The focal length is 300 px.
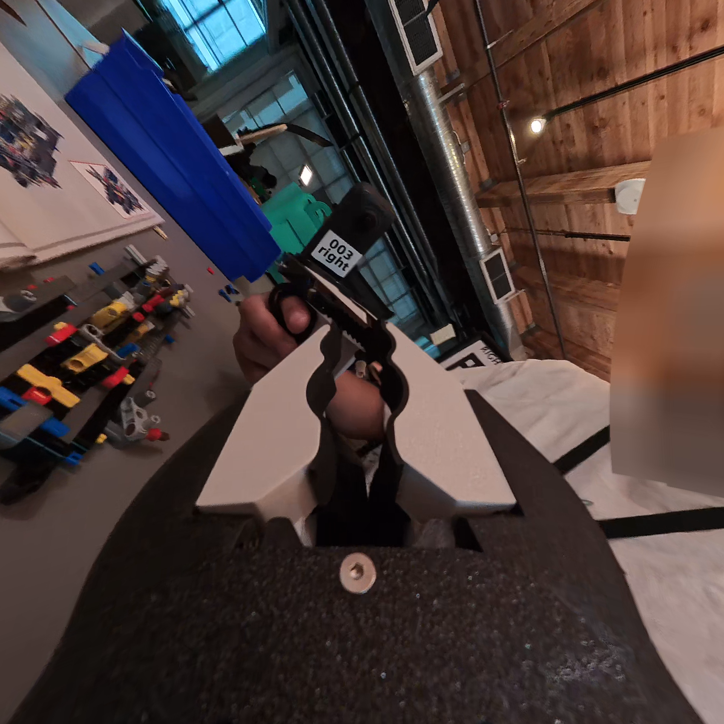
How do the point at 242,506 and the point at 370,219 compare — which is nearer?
the point at 242,506

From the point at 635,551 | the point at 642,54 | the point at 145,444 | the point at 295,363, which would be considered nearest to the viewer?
the point at 295,363

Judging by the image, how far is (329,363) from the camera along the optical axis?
0.110 metres

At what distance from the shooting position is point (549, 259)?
4044 millimetres

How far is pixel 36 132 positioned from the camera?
0.255 m

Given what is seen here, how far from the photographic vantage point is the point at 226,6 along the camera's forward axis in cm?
476.9

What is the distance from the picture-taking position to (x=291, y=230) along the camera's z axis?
1320 millimetres

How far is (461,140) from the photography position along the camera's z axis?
388.9 centimetres

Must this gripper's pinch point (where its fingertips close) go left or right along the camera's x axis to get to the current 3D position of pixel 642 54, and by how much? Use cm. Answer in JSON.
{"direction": "right", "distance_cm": 191.5}

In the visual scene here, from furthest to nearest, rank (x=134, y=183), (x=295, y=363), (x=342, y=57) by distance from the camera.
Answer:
1. (x=342, y=57)
2. (x=134, y=183)
3. (x=295, y=363)

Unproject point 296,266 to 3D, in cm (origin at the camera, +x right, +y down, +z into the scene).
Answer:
(-4.4, -6.5, 20.7)

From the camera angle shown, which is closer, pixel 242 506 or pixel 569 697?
pixel 569 697

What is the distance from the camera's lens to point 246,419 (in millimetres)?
85

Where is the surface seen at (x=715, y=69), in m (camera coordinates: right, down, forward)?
(2.144, -1.776, 1.842)

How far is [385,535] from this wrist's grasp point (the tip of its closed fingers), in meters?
0.195

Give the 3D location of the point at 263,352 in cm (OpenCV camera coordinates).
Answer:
(-7.8, -0.8, 23.9)

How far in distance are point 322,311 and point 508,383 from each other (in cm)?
34.9

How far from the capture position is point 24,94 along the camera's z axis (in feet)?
0.899

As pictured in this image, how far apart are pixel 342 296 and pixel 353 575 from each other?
6.48 inches

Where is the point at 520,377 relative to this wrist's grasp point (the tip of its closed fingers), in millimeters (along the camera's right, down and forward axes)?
(229, 37, 286)

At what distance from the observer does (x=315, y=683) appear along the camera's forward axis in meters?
0.039

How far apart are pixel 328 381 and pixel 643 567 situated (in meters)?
0.309

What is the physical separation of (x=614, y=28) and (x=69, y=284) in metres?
3.573

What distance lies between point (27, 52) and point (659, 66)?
335.6cm

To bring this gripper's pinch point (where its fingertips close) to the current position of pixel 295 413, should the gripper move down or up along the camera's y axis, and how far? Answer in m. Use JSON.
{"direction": "down", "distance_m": 0.029}

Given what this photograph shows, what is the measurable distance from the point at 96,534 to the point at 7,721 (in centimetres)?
5.3
